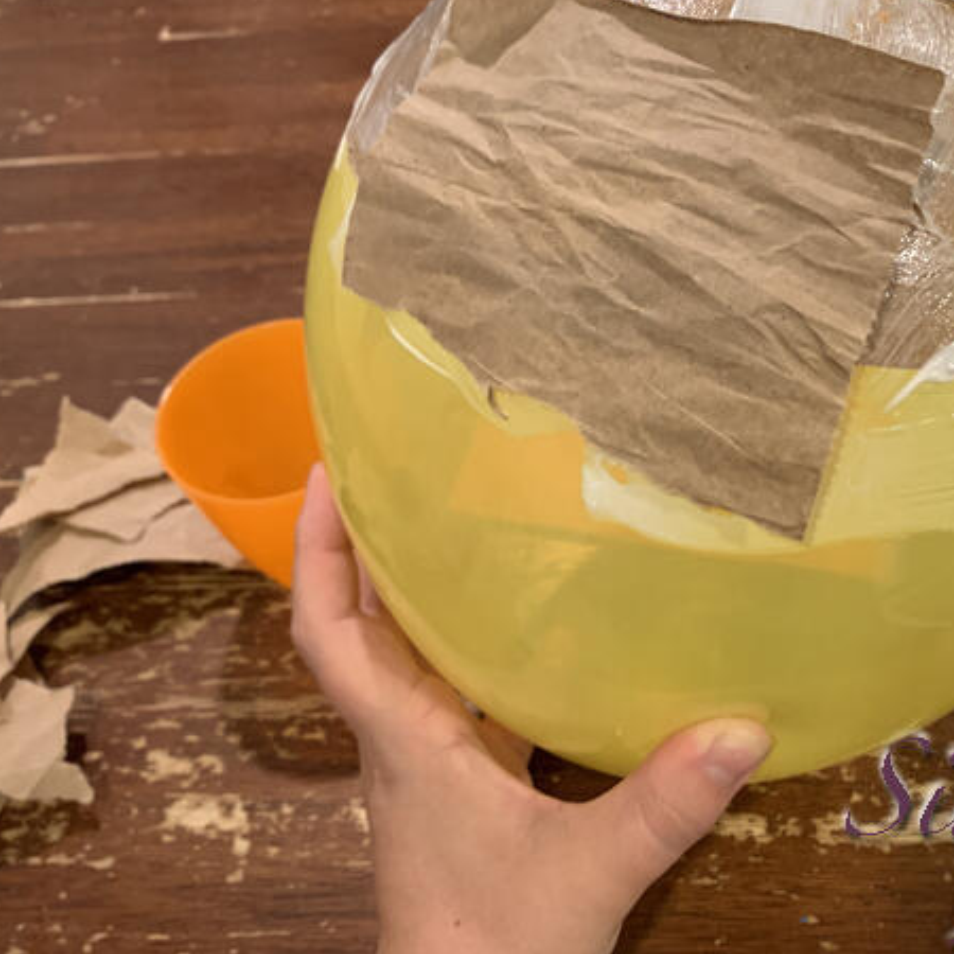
- How far back from the lens is the yellow balloon? Answer in cm. A rough figure will do.
- The yellow balloon is at a depth of 42 centimeters.
